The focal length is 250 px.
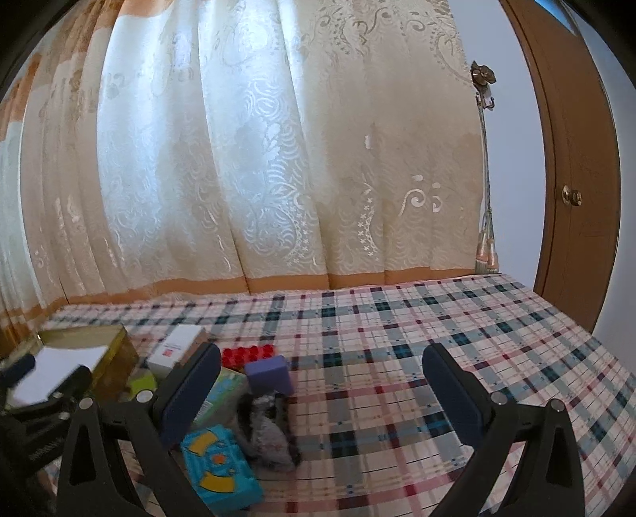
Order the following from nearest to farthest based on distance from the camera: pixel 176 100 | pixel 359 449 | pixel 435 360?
pixel 435 360 → pixel 359 449 → pixel 176 100

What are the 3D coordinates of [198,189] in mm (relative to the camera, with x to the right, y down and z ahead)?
(-197, -137, 342)

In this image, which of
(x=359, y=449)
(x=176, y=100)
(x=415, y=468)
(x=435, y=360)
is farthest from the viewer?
(x=176, y=100)

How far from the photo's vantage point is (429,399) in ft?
0.642

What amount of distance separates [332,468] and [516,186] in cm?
65.8

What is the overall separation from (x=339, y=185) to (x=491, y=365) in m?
0.335

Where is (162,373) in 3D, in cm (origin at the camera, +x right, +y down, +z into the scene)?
(-16.5, 10.3, 20.0)

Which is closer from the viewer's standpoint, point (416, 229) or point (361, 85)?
point (361, 85)

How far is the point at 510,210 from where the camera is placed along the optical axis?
0.444 m

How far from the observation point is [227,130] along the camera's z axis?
0.323m

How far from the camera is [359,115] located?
1.043 ft

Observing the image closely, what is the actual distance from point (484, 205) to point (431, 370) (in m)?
0.497

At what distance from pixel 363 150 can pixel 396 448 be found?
14.99 inches

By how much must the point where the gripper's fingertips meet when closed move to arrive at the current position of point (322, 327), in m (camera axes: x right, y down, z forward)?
(0.002, 0.036, 0.203)

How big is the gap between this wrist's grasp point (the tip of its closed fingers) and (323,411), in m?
0.113

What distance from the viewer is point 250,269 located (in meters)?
0.427

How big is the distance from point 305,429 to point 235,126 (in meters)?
0.411

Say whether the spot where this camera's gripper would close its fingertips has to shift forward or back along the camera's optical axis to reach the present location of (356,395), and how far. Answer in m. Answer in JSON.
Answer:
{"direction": "forward", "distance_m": 0.085}

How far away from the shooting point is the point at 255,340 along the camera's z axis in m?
0.311

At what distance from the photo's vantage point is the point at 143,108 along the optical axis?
30.1 centimetres

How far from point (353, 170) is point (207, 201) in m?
0.239

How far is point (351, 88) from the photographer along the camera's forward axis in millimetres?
299

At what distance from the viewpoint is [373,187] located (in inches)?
14.43

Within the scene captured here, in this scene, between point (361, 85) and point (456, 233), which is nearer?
point (361, 85)

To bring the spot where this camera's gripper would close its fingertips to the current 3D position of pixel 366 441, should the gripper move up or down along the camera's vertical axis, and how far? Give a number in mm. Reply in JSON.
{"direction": "down", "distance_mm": 101}

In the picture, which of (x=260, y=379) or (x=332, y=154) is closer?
(x=260, y=379)

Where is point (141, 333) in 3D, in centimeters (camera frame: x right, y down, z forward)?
(-30.0, 9.9, 31.9)
